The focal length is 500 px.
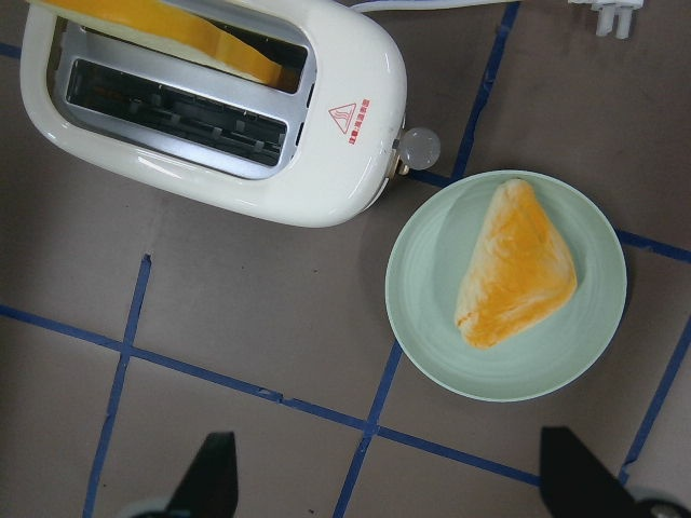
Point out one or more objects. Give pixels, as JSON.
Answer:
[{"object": "toaster", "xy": [217, 108]}]

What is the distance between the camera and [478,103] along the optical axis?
1.370 ft

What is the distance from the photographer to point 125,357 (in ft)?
1.57

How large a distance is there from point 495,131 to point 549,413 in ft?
0.85

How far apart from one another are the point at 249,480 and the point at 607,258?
388 millimetres

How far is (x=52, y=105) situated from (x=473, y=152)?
0.31 metres

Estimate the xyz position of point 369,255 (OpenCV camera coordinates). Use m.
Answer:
(0.016, -0.001, 0.445)

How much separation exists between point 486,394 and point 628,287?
6.08 inches

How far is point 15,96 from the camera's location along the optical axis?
44.7cm

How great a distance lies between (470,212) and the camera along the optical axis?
0.43m

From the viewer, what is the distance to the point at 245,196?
11.27 inches

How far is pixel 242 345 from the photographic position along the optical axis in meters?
0.47

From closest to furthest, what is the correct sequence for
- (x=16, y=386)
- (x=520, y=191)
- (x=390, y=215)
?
(x=520, y=191), (x=390, y=215), (x=16, y=386)

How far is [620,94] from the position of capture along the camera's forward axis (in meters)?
0.41

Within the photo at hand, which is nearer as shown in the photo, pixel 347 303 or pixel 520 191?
pixel 520 191

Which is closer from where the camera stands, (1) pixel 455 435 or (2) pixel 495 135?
(2) pixel 495 135

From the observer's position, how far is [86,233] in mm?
462

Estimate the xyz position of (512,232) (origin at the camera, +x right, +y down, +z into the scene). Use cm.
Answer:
(12.5, -1.8, 38.9)
